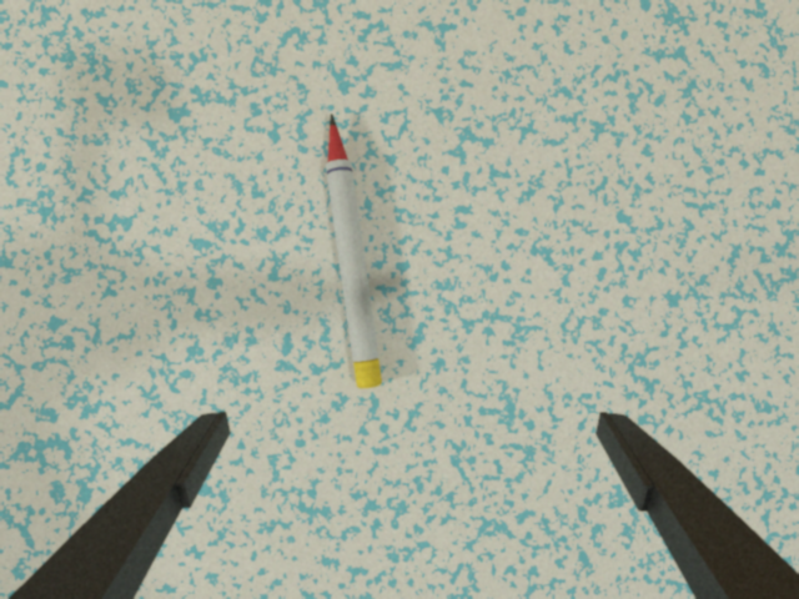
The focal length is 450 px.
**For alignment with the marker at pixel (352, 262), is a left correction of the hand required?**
yes

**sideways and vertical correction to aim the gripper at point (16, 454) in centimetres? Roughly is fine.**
20 cm to the left and 8 cm down

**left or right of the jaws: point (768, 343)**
right

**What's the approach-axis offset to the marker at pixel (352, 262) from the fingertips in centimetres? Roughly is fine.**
11 cm

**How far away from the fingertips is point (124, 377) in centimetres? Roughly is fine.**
18 cm

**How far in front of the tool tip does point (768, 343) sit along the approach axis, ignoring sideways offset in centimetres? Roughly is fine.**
12 cm

